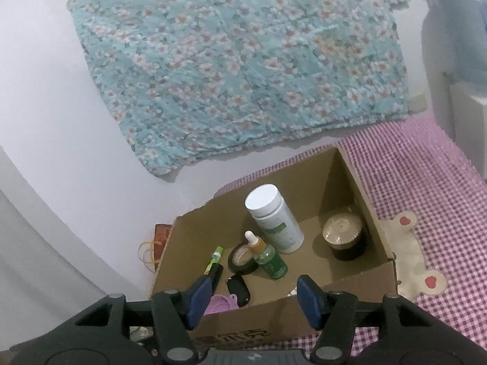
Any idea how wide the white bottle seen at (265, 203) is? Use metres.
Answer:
Best guess: 0.047 m.
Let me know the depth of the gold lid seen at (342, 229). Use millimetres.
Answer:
Roughly 311 mm.
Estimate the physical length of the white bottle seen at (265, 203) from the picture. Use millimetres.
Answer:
That's around 110 mm.
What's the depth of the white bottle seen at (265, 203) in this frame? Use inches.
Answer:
Estimated at 12.9 in.
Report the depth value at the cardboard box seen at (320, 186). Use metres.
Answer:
I'd say 0.373 m.
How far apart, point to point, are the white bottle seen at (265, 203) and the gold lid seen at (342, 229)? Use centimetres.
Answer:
approx 10.5 cm
